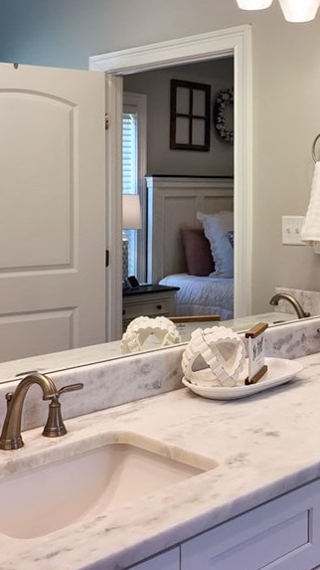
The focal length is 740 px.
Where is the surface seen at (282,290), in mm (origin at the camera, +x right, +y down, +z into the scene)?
(374, 18, 2250)

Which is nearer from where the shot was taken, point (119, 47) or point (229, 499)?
point (229, 499)

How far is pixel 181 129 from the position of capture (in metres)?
1.88

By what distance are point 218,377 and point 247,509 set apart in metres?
0.54

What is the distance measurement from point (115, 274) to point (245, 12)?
870 millimetres

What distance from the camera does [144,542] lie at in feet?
3.49

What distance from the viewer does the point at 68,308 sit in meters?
1.68

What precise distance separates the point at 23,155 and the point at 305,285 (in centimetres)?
110

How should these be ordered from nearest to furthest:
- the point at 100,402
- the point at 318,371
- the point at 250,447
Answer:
the point at 250,447 → the point at 100,402 → the point at 318,371

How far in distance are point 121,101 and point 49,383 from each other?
2.29 ft

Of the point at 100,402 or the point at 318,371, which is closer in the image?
the point at 100,402

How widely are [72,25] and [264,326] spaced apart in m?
0.87

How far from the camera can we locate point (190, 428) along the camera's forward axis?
1.54m

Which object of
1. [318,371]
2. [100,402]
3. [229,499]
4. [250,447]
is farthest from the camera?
[318,371]

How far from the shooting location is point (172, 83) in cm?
189

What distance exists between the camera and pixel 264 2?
2.06 metres

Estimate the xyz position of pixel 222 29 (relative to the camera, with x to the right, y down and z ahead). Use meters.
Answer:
(0.17, -0.72, 2.01)

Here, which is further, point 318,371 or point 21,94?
point 318,371

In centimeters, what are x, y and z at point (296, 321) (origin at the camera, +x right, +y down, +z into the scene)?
(41, 11, 224)

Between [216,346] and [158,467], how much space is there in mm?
394

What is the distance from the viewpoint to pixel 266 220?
220 cm

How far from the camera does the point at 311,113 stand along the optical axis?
89.9 inches

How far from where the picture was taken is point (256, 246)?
216 cm
